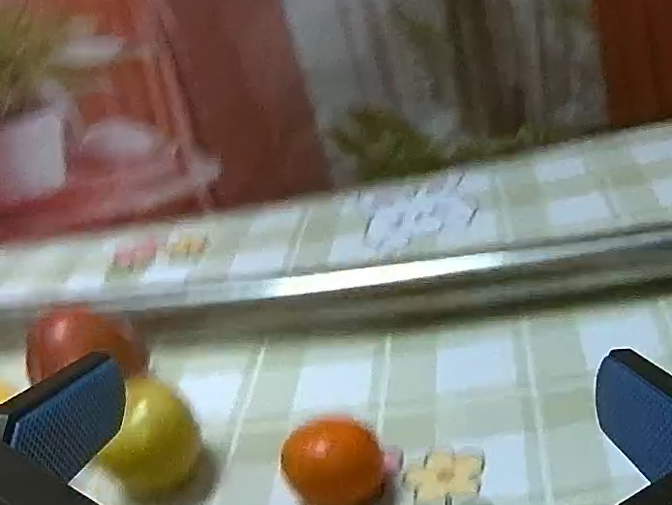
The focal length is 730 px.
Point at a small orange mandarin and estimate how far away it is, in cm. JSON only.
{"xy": [332, 459], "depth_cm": 24.6}
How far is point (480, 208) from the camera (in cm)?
44.5
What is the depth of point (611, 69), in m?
0.663
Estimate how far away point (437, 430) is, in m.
0.284
